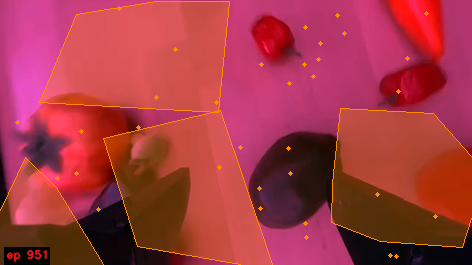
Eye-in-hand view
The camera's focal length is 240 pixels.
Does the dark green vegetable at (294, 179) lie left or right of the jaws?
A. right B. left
A
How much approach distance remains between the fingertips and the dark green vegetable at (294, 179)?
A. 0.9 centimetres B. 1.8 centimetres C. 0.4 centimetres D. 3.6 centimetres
D
